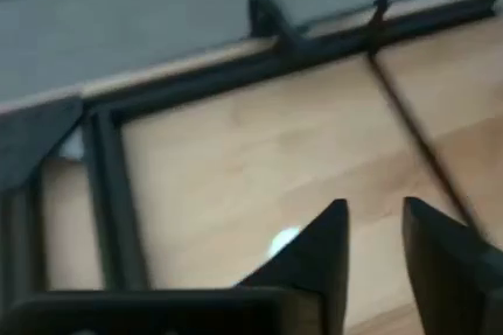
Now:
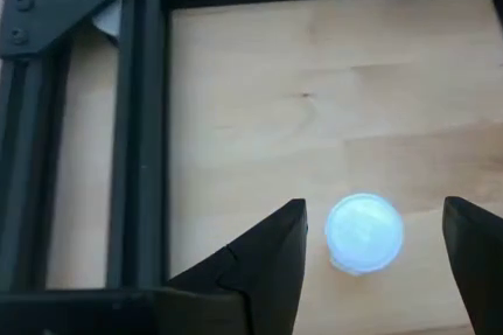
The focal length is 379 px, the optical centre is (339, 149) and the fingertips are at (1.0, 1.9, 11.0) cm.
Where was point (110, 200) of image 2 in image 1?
[103, 282]
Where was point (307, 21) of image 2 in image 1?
[230, 109]
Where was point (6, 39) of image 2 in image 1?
out of view
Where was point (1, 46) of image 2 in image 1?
out of view
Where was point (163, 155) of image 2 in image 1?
[140, 238]
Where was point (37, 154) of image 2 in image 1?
[35, 262]
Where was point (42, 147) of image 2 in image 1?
[37, 256]
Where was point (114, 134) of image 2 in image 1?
[95, 230]
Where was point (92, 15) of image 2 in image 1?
[59, 144]
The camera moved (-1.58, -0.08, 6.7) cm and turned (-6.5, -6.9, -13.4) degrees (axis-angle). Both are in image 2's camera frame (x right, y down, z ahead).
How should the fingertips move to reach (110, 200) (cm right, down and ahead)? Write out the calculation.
In image 1: (103, 282)
Lens distortion: small
Corrected for the turn = (103, 282) rotated by (6.5, 6.9, 13.4) degrees = (150, 181)
Parallax in x = 150 - 110 = 40 px
Pixels from centre = 150 - 339 = -189 px
Depth = (focal length × move right - pixels from centre × move ahead) / parallax = (379 × (-1.58) - (-189) × 6.7) / 40 = (-598.82 - (-1266.3)) / 40 = 667.48 / 40 = 16.7 cm
Right of the camera ≈ -10.2 cm
Down from the camera ≈ 2.3 cm
Offset = (right, down, depth) - fingertips = (-10.2, 2.3, 16.7) - (1.0, 1.9, 11.0) = (-11.2, 0.4, 5.7) cm
If I closed now, would that point be between the fingertips? no
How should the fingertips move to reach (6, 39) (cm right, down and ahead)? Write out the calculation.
In image 1: out of view, so can't triangulate
Depth ≈ 18.6 cm
Right of the camera ≈ -16.6 cm
Down from the camera ≈ -5.5 cm
Offset = (right, down, depth) - fingertips = (-16.6, -5.5, 18.6) - (1.0, 1.9, 11.0) = (-17.6, -7.4, 7.6) cm
If I closed now, would that point be between the fingertips? no
